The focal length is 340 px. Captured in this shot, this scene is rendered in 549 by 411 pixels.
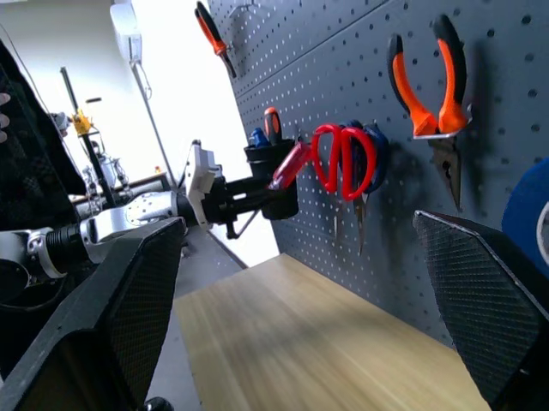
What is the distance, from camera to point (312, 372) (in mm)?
431

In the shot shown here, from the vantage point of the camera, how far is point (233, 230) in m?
0.449

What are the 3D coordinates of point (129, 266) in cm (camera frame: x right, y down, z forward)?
(-2.9, 1.3, 6.8)

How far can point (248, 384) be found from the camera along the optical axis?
0.453 meters

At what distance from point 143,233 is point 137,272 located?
1.6cm

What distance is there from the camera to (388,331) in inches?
17.88

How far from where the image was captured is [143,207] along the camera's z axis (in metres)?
0.414

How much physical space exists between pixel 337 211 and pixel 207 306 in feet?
1.192

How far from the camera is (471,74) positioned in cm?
25.4

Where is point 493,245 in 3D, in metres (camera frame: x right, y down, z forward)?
(0.048, 0.009, 0.072)

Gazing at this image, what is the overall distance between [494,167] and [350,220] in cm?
24.1

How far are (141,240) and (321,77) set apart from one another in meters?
0.406

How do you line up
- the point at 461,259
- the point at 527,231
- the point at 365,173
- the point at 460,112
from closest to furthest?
the point at 461,259
the point at 527,231
the point at 460,112
the point at 365,173

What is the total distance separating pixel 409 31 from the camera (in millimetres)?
292

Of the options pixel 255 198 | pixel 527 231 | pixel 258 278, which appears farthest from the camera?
pixel 258 278

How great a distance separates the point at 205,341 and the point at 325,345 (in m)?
0.223

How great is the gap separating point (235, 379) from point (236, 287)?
0.936ft

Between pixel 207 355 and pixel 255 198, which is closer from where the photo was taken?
pixel 255 198

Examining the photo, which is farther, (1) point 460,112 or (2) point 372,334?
(2) point 372,334

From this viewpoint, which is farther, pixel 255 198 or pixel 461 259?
pixel 255 198

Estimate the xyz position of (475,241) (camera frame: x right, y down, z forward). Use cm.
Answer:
(4.6, 0.8, 7.5)

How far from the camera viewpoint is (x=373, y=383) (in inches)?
15.06

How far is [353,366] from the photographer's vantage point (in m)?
0.418
